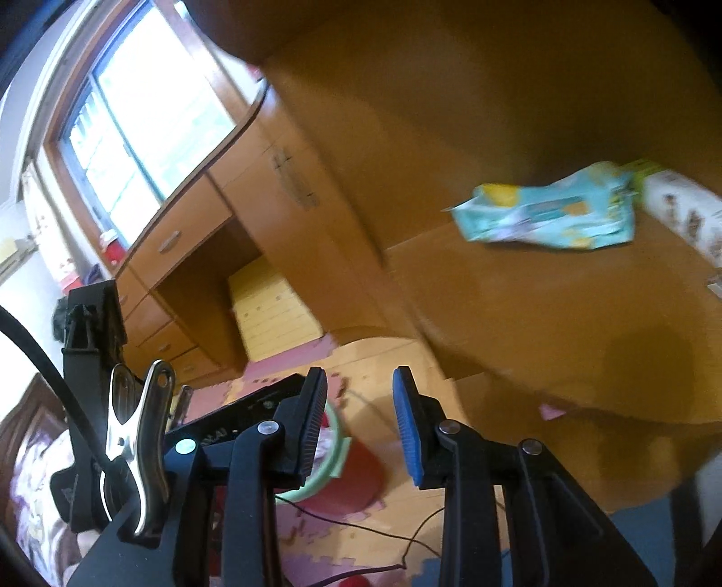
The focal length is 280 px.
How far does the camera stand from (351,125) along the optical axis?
28.9 centimetres

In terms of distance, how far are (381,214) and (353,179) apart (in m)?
0.060

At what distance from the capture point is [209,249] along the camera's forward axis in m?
1.265

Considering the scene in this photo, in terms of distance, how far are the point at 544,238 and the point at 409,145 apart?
0.196 metres

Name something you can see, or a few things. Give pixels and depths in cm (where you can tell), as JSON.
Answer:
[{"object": "bin", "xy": [348, 474], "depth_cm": 43.9}, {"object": "table", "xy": [542, 316], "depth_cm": 17.3}, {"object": "wrapper", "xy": [546, 217]}]

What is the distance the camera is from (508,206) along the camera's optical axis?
0.908 feet

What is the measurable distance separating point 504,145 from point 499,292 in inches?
8.38

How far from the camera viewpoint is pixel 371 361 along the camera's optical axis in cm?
90.2

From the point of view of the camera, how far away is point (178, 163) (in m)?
1.135

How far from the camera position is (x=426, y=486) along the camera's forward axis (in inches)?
2.72

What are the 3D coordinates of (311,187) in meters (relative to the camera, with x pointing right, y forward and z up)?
(-0.104, 0.553, 0.246)

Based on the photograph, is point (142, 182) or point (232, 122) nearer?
point (232, 122)

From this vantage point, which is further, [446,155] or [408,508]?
[408,508]

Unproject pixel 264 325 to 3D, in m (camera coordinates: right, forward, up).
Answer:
(-0.450, 1.247, -0.104)

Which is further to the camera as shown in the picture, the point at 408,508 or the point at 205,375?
the point at 205,375

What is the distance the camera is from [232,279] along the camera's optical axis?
1326 mm

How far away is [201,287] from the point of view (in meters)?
1.215

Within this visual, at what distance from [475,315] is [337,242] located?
494mm
